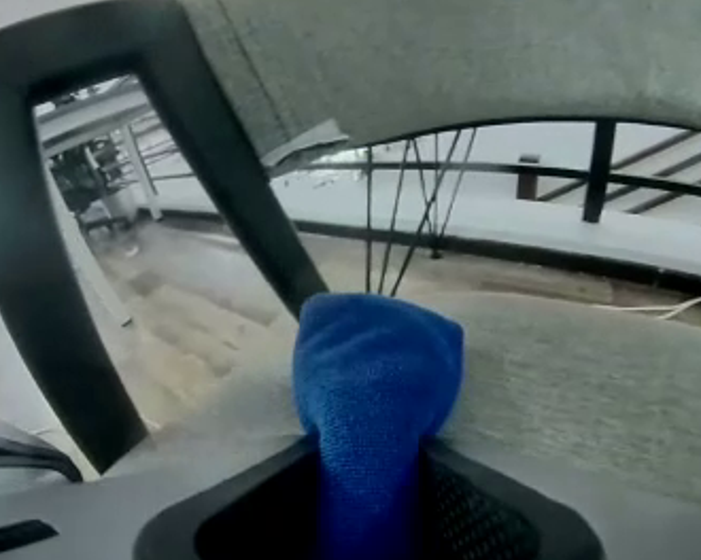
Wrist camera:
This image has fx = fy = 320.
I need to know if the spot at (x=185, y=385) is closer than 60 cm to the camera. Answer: no
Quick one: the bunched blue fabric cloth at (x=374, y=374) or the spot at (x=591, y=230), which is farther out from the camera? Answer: the spot at (x=591, y=230)
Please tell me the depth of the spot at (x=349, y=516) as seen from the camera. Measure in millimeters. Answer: 78 mm
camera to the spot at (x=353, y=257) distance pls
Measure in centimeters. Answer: 109.5 cm
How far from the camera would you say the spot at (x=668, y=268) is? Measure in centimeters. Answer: 62.3 cm
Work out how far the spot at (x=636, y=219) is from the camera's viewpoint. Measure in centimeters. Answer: 77.6 cm
